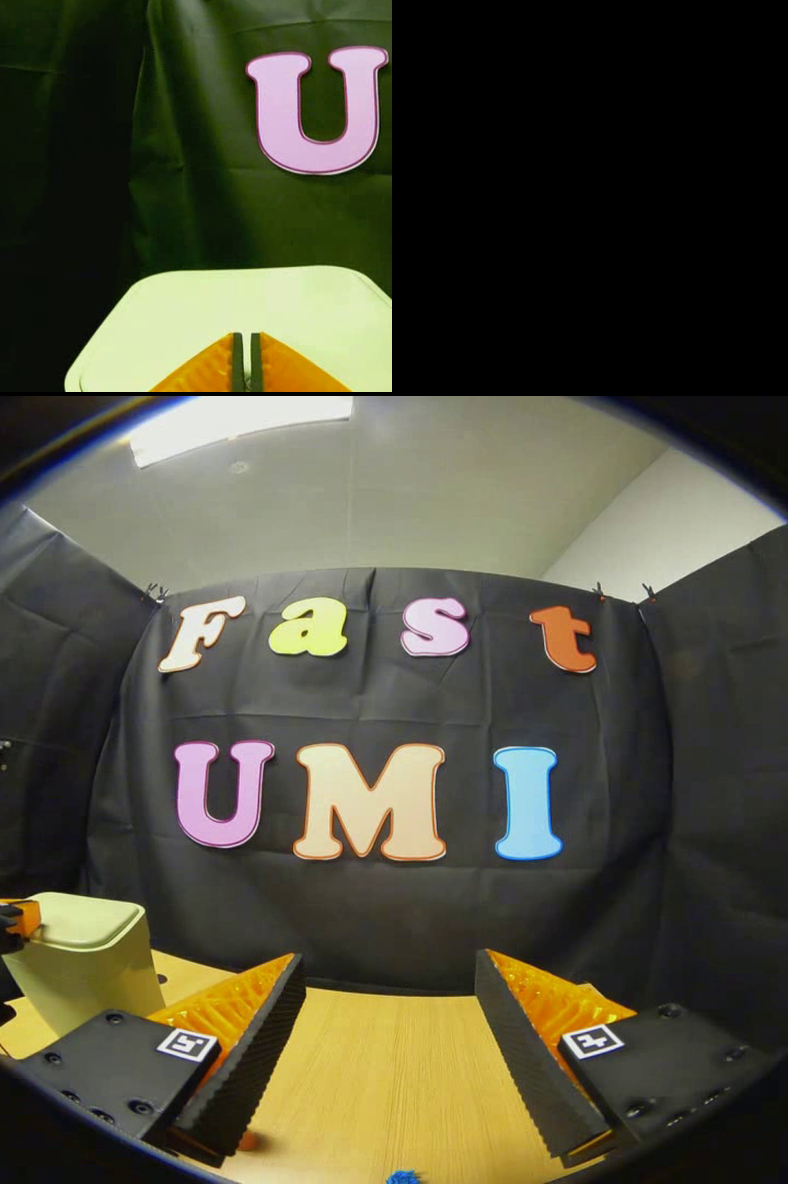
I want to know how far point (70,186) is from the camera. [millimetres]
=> Point (70,186) sits about 708 mm away.
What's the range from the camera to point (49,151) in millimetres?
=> About 649 mm.
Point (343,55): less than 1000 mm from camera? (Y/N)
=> Y
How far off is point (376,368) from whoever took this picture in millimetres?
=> Approximately 115 mm.
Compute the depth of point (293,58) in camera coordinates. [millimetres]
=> Around 624 mm.
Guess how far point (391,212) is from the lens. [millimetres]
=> 572 mm.
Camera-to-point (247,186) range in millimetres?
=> About 737 mm.
